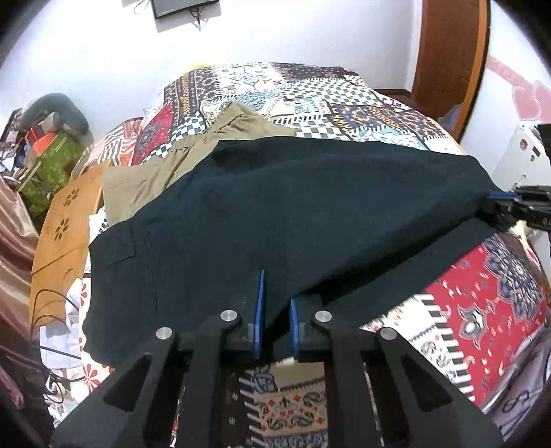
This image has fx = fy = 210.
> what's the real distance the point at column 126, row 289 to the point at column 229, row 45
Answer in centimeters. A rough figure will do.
Roughly 148 cm
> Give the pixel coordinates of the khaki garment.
column 193, row 152
